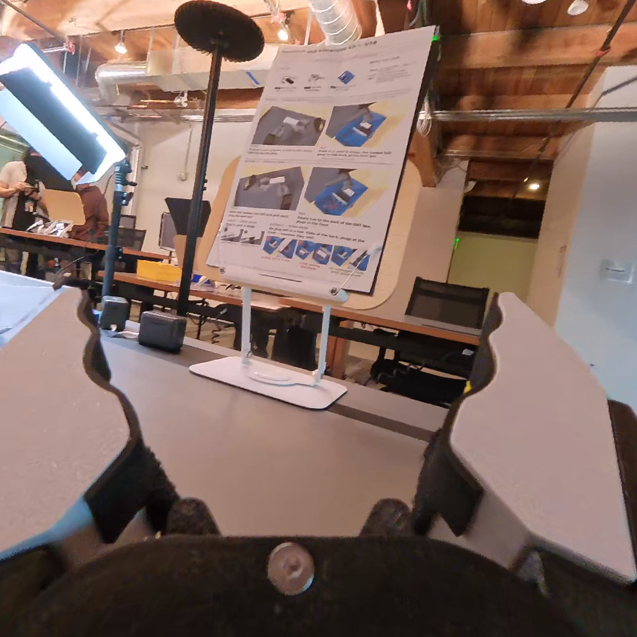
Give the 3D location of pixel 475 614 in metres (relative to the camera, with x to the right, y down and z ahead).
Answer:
(0.018, 0.034, 0.050)

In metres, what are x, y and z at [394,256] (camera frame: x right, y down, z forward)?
(0.099, -0.089, 0.546)

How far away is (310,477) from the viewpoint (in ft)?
1.154

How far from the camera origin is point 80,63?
14.866ft

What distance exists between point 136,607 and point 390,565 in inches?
1.24

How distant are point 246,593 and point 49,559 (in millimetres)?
31

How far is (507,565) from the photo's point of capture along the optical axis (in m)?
0.065

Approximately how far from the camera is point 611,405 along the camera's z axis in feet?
0.278

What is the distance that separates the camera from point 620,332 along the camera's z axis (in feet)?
13.496

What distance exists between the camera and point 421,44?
593 mm

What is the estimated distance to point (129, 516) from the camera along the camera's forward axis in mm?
72

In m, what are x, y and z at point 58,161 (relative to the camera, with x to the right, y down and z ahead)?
(-0.687, -0.416, 0.946)

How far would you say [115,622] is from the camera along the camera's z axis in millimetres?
45

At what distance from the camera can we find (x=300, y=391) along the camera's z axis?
1.932 feet
